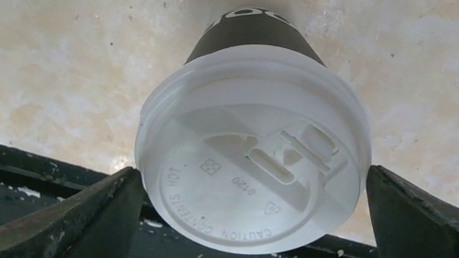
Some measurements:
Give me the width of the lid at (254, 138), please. 8.3 cm
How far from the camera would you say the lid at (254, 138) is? 13.0 cm
